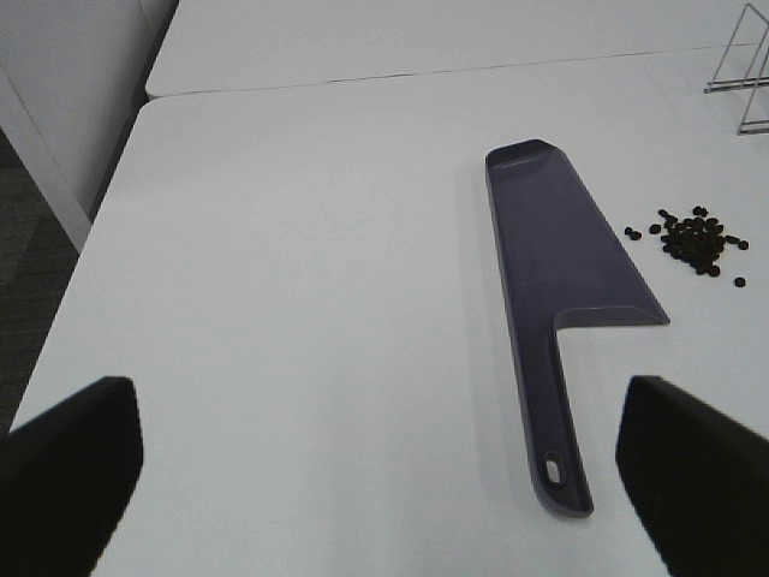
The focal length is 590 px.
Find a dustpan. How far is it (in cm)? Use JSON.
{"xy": [553, 248], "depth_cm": 50.1}
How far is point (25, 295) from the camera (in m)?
1.519
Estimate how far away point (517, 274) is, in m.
0.484
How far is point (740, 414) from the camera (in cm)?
39.7
